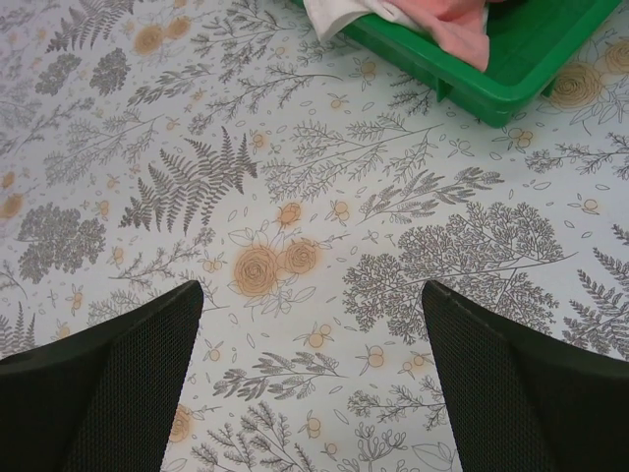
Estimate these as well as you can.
To avoid the green tray at x=536, y=34, the gripper should sidestep left.
From the camera's view, the pink cloth at x=453, y=22 is located, with respect to the hand, on the right.
